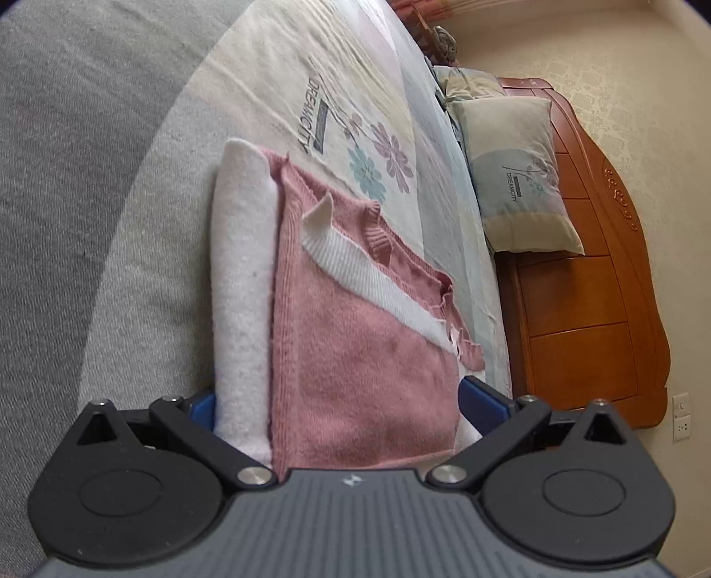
Figure out whether the spot at pixel (628, 214) or the spot at pixel (526, 430) is nearer the camera.
Answer:
the spot at pixel (526, 430)
So how far away from us is the spot at pixel (177, 53) in this picture?
Answer:
roughly 5.0 in
Distance between the spot at pixel (318, 45) and the spot at pixel (452, 369) please
Answer:
roughly 15.5 in
Which of these is closer to the viewer: the spot at pixel (480, 97) or the spot at pixel (452, 369)?
Answer:
the spot at pixel (452, 369)
the depth at the spot at pixel (297, 182)?
Answer:
roughly 7.1 in
Estimate depth: the spot at pixel (318, 45).
Answer:
roughly 11.2 in
How far does the spot at pixel (297, 182) sit from the spot at pixel (526, 430)?
Answer:
roughly 6.6 in
What's the straight distance from the spot at pixel (628, 214) over to the spot at pixel (480, 97)?
Answer:
roughly 31.8 in
